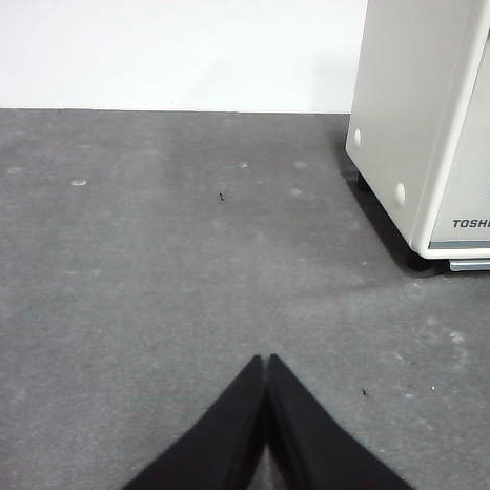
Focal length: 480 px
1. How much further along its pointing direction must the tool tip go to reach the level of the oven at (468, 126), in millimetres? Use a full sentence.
The gripper's remaining advance to be level with the oven at (468, 126) is 195 millimetres.
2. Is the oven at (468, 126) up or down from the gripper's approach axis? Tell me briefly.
It's up in the gripper's frame.
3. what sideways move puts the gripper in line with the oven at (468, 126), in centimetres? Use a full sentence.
The TCP must translate sideways to align with the oven at (468, 126), by 12.2 centimetres to the right.
